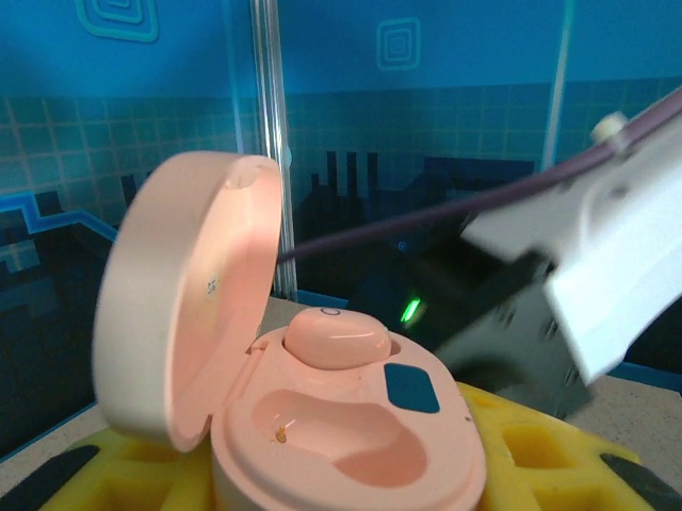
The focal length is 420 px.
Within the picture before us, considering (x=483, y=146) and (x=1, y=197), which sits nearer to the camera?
(x=1, y=197)

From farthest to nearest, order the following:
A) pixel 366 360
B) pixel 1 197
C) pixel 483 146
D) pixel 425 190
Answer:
pixel 425 190 > pixel 483 146 > pixel 1 197 > pixel 366 360

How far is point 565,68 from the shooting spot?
0.56 meters

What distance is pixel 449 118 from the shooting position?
0.66 meters

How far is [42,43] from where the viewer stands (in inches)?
18.97

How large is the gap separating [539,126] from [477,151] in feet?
0.31

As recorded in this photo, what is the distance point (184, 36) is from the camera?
641mm

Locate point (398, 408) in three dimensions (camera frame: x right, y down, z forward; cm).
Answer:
(0.9, 2.3, 6.2)

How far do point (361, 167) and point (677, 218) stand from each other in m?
0.66

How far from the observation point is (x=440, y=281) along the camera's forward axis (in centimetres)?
14.4

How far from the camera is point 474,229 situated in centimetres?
15.8

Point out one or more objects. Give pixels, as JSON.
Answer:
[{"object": "matte lid", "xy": [187, 320]}]

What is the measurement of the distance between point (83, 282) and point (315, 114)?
1.575 ft

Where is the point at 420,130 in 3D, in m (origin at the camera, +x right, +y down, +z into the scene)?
(0.132, -0.207, 0.690)

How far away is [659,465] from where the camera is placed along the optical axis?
0.44m

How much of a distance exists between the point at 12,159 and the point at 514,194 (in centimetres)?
55.1

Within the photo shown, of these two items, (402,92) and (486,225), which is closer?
(486,225)

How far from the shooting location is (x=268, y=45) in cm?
75.9
